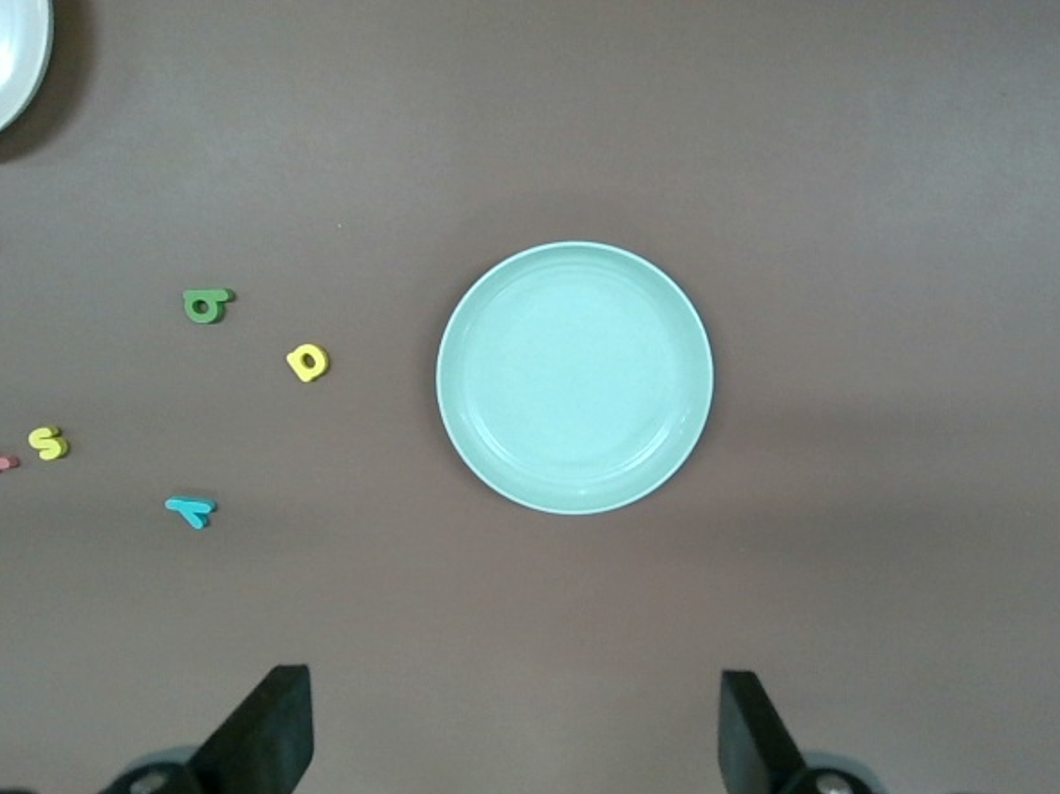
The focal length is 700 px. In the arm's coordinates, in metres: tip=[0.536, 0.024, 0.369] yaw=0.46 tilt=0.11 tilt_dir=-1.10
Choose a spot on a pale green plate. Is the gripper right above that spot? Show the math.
Pale green plate: pixel (576, 375)
Going straight down, the gripper lands at: (547, 403)
Offset right in the picture ≈ 0.022 m
Offset up in the picture ≈ 0.020 m
Picture right, in the arm's axes = (cos(yaw), sin(yaw)) = (cos(0.46), sin(0.46)) = (0.896, 0.444)
Picture up, in the arm's axes = (-sin(yaw), cos(yaw)) = (-0.444, 0.896)
Move = offset right · picture right + offset up · picture up = 0.022 · (0.896, 0.444) + 0.020 · (-0.444, 0.896) = (0.011, 0.028) m
Goal = tip + move = (0.536, 0.024) + (0.011, 0.028) = (0.547, 0.052) m
Length of the move = √(0.011² + 0.028²) = 0.030 m
Lined up (within 0.02 m)? 0.030 ≥ 0.02, so no
